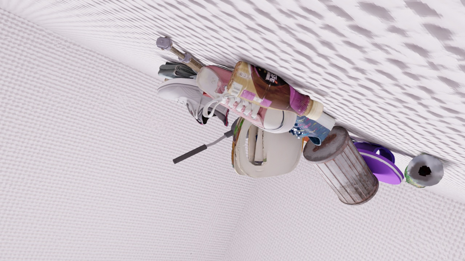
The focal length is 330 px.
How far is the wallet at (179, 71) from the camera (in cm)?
103.4
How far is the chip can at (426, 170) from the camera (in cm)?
82.3
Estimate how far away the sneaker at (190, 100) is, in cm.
98.2
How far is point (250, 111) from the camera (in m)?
0.61
